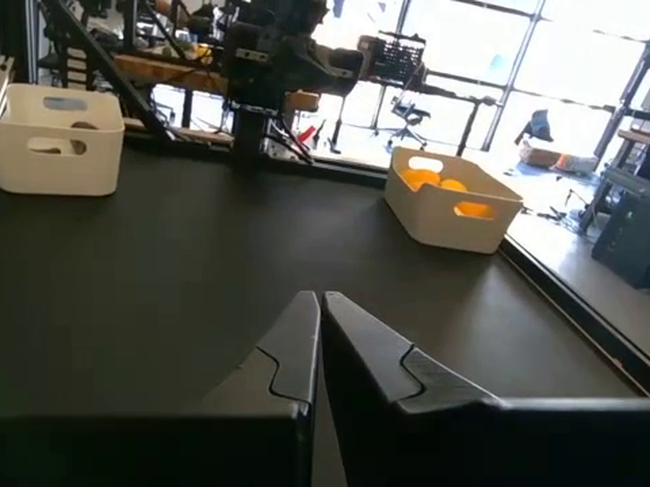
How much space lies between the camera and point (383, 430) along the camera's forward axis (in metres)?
0.07

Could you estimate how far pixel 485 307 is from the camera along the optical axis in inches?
18.76

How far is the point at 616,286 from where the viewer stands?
2991mm

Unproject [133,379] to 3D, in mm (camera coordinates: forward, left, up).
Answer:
(273, 124, -88)

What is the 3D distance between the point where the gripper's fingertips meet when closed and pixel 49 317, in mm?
281

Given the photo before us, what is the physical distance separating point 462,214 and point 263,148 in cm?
34.5

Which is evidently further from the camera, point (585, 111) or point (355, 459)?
point (585, 111)

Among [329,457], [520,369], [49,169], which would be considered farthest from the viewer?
[49,169]

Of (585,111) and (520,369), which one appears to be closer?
(520,369)

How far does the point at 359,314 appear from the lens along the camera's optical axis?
3.65 inches

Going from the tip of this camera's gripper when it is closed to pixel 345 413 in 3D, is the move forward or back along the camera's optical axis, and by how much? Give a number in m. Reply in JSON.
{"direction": "back", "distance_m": 0.022}

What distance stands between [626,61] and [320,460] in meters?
4.32

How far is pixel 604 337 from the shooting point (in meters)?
0.46

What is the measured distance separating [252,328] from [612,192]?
3857mm

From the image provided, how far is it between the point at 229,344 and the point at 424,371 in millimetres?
278

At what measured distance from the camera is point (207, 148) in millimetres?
729

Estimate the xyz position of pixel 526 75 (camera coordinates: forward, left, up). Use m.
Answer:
(3.620, -1.588, 1.340)

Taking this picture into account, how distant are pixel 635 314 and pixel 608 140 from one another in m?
1.68

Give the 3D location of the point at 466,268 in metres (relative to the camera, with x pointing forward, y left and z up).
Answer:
(0.558, -0.173, -0.031)

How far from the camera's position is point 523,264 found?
593 mm

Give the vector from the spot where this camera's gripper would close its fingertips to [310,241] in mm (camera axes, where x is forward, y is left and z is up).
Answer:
(416, 19, 21)

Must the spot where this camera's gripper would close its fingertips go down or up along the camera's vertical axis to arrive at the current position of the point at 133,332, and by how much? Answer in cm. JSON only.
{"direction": "down", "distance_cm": 4.6}

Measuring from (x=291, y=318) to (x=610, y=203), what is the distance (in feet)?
13.22

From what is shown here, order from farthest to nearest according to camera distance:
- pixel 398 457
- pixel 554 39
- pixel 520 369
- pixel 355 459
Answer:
pixel 554 39 > pixel 520 369 > pixel 355 459 > pixel 398 457

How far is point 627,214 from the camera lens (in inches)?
124.04

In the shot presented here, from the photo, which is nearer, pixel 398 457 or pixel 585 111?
pixel 398 457

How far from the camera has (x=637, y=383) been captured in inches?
16.30
